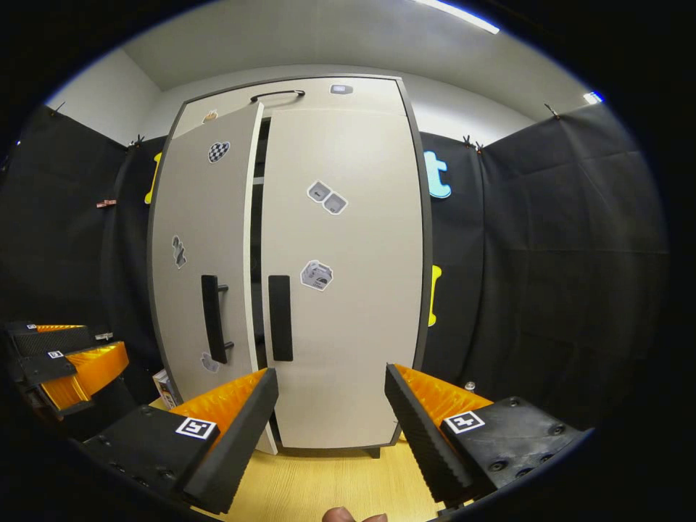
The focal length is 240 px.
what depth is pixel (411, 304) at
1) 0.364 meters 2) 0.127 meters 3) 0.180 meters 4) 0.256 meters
1
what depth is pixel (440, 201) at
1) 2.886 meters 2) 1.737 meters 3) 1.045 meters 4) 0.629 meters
3
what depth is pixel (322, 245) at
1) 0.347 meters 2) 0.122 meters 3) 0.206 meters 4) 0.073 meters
1
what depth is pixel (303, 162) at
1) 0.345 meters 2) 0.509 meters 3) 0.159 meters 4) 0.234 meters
1
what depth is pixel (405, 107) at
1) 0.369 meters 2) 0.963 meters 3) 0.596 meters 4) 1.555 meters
1
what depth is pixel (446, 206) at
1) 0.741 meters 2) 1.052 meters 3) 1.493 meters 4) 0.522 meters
2
